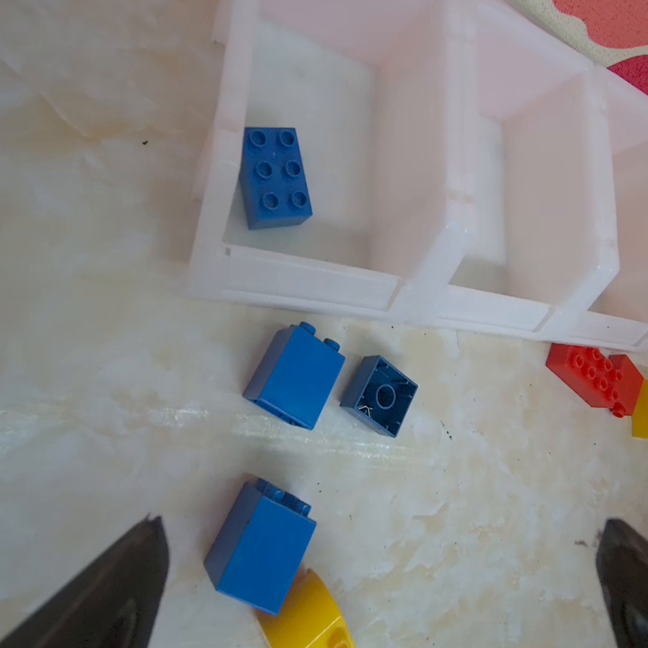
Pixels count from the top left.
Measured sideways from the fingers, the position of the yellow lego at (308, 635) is 32 mm to the left.
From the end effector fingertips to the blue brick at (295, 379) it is 128 mm.
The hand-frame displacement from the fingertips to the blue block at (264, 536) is 52 mm to the left, 93 mm down and 67 mm forward.
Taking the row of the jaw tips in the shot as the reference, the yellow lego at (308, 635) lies below it.
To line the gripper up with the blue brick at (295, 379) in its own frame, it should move 42 mm to the left and 46 mm down.
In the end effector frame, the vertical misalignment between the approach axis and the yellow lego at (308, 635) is 127 mm down.
